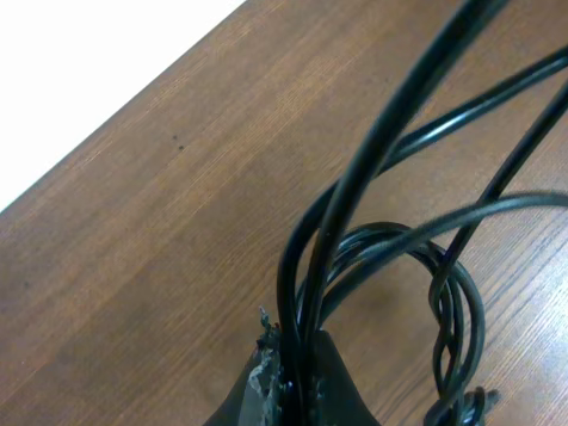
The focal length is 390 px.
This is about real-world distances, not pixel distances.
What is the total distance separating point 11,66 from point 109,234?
15.8 cm

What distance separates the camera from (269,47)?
42.3 cm

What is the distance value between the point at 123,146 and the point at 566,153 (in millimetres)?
439

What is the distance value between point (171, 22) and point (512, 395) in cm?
46.3

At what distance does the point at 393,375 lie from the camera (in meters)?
0.319

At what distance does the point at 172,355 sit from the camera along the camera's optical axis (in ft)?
1.123

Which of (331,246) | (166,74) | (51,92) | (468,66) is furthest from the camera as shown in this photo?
(166,74)

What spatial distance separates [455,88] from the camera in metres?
0.389

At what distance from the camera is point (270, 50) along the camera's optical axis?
1.384 ft

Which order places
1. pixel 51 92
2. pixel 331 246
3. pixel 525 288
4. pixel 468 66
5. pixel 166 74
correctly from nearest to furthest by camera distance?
1. pixel 331 246
2. pixel 525 288
3. pixel 51 92
4. pixel 468 66
5. pixel 166 74

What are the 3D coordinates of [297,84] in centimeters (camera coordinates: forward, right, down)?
(40.7, 1.5, -13.5)

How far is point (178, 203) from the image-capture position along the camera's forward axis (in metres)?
0.382

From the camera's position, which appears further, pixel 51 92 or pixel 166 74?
pixel 166 74

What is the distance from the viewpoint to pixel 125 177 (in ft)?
1.297

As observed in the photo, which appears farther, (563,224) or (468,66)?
(468,66)

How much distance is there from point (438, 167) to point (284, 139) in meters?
0.153

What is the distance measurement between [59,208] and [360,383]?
0.330 meters

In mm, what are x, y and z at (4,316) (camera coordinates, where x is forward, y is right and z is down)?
(367, -257, 96)

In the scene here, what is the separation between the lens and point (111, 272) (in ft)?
1.210

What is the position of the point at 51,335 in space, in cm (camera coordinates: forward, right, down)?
(35.8, -20.9, 11.1)

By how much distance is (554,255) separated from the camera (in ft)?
1.091

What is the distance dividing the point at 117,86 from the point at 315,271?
38.5 centimetres

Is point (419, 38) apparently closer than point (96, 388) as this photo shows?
No
